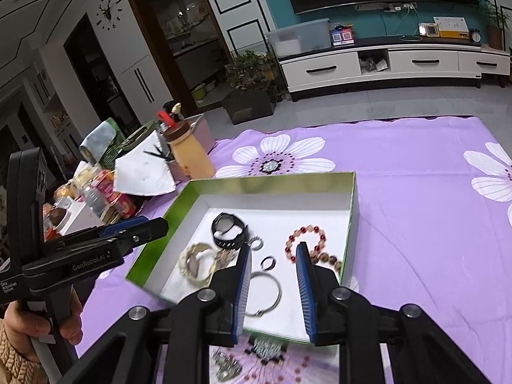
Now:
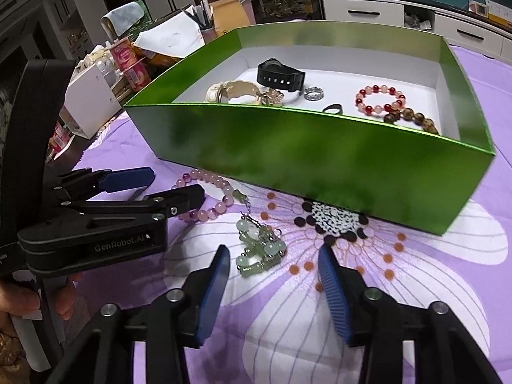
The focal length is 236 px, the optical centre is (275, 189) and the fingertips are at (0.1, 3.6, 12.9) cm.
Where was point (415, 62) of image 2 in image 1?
[335, 196]
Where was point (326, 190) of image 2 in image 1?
[261, 334]
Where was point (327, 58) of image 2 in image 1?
[266, 201]
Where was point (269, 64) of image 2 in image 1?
[221, 219]
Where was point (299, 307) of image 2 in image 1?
out of view
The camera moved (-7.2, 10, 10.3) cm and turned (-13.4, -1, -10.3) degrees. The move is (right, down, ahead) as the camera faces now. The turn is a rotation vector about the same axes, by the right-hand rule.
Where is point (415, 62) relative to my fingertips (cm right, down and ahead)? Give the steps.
In image 1: (335, 196)
Lens distortion: too large to triangulate
Depth by eye ≈ 20.8 cm
Right of the camera ≈ 16.4 cm
Down from the camera ≈ -14.9 cm
From the fingertips = (right, down, depth) - fingertips = (16.4, -14.9, 20.8) - (0.1, 3.6, 12.9) = (16.3, -18.5, 7.9) cm
Would closing now pinch that exact spot? no
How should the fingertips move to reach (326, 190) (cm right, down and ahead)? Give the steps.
In image 1: (261, 334)
Lens distortion: too large to triangulate
Depth by eye ≈ 14.6 cm
Right of the camera = (x - centre x) · depth / focal length = (326 - 275) · 14.6 / 236 = 3.2 cm
Down from the camera = (y - centre y) · depth / focal length = (190 - 189) · 14.6 / 236 = 0.1 cm
From the fingertips = (right, down, depth) - fingertips = (3.2, 0.1, 14.6) - (0.1, 3.6, 12.9) = (3.1, -3.5, 1.7) cm
Would closing now pinch that exact spot? no
